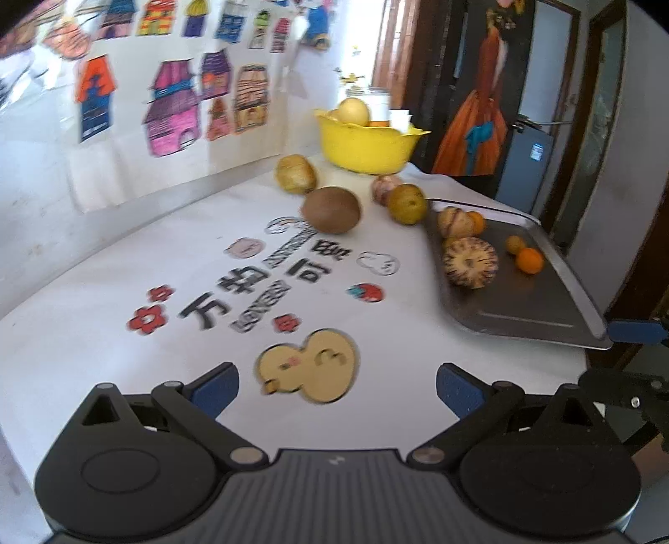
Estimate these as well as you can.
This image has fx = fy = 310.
Q1. How far should the jaws open to grab the small brownish fruit seen at 330,210? A rough figure will do. Don't use digits.
A1. Six centimetres.

Q2. Estimate the distance from the camera to the metal tray seen at 549,306. A rough figure will do. Don't use digits.
A2. Twenty-seven centimetres.

Q3. What's the 3D distance the metal tray seen at 549,306 to the small brownish fruit seen at 330,210? A rough figure will do. Don't use digits.
A3. Twenty-five centimetres.

Q4. Give an estimate of the distance between the small yellow fruit seen at 407,204 and the yellow bowl seen at 368,150. A rough figure will do. Don't use digits.
A4. Eighteen centimetres.

